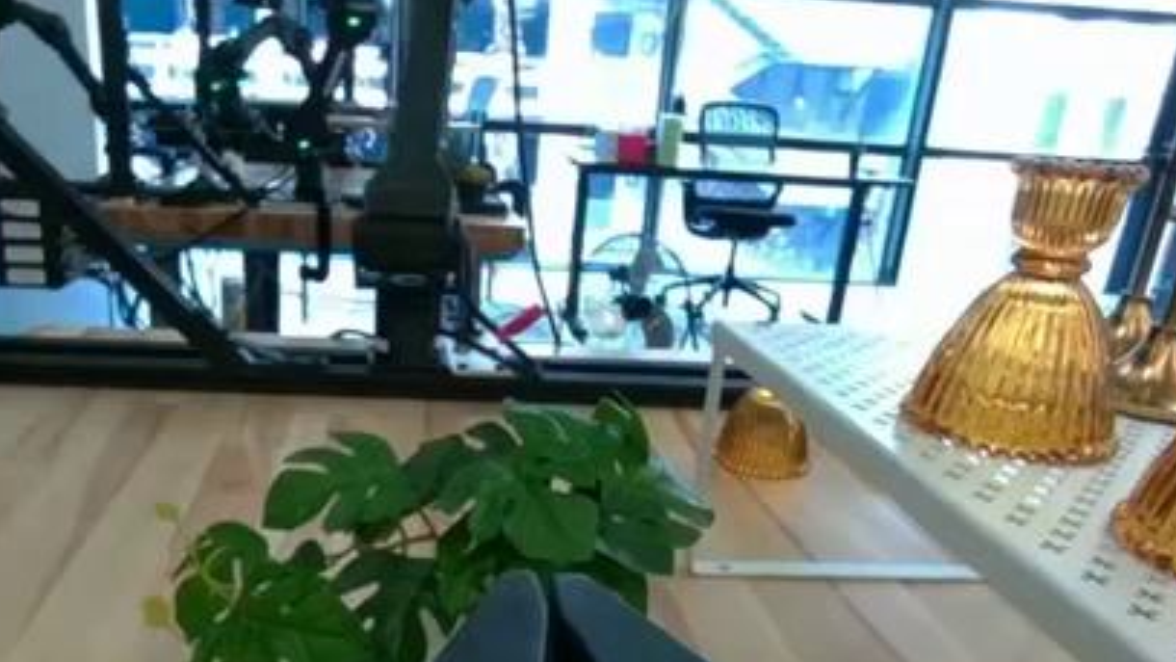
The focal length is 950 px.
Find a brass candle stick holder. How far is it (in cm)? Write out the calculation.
Position in the image: (1009, 394)
Endpoints: (1005, 452), (1039, 159)
Apparent span = sqrt((1039 - 1005)^2 + (452 - 159)^2) = 295 px
True span: about 9.6 cm
Distance = focal length * true span / apparent span = 950 * 9.6 / 295 = 30.9 cm
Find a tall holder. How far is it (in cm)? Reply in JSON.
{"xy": [1162, 394], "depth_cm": 35.2}
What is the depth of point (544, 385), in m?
0.768
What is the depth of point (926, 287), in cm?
368.0
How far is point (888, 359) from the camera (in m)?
0.410
